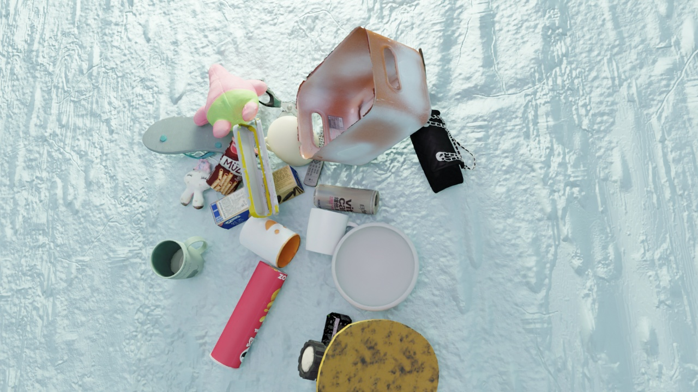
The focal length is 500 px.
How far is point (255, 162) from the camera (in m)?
1.027
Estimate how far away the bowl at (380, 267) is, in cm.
101.7
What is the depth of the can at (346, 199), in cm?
107.4
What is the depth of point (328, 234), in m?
1.018
